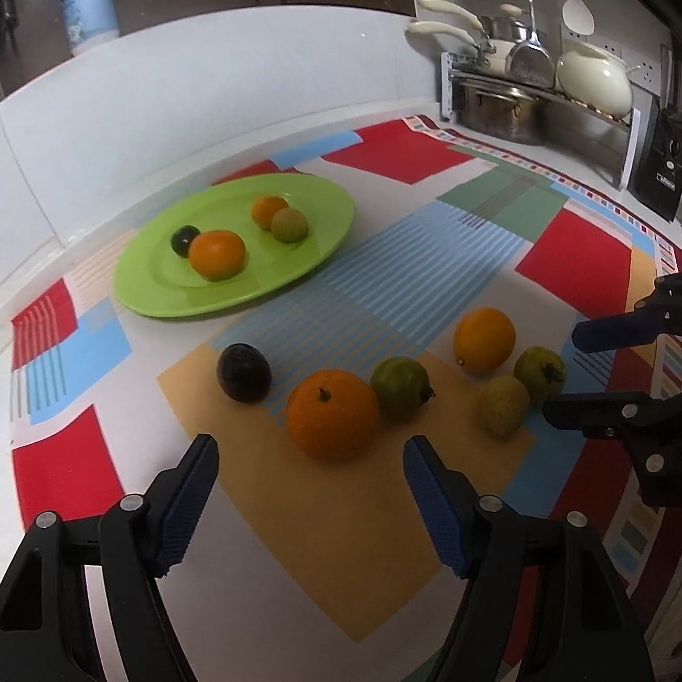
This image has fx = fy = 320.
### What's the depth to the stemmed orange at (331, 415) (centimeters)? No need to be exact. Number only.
12

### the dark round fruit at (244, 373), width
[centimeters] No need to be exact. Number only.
3

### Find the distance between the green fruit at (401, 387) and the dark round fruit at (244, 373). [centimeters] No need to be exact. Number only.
7

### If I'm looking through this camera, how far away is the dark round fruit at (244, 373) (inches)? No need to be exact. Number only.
6

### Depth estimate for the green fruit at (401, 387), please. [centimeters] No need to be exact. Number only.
13

